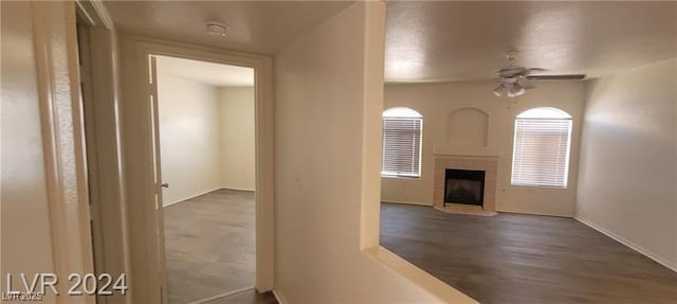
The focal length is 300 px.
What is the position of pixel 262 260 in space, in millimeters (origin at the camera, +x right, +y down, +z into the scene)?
(-735, 1048, 2893)

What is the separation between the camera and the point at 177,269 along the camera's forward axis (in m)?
3.24

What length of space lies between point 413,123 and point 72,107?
6.03 metres

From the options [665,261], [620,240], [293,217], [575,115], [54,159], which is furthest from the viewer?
[575,115]

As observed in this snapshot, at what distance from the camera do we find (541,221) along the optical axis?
5305 mm

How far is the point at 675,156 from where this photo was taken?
3594 millimetres

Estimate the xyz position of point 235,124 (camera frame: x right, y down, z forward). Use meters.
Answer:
(-2.47, -0.66, 7.14)

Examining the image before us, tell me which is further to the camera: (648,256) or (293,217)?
(648,256)

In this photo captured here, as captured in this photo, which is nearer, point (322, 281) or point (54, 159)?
point (54, 159)

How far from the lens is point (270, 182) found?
2.81 metres

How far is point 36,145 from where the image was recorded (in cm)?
66

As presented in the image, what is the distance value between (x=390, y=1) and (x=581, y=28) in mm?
1658

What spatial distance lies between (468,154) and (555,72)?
2096 mm

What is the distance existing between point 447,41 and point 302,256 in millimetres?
2339

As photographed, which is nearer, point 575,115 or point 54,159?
point 54,159

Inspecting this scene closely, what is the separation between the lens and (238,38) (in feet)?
7.18

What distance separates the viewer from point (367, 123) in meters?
1.48

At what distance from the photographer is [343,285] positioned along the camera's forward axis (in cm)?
172

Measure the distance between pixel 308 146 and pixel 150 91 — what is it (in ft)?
4.31

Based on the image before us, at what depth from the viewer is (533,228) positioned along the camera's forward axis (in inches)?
195

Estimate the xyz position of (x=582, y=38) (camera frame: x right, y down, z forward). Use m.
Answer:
(2.17, -1.01, 2.65)

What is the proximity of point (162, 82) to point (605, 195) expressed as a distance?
7746 millimetres

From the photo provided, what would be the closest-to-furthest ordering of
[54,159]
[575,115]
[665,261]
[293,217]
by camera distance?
[54,159] → [293,217] → [665,261] → [575,115]
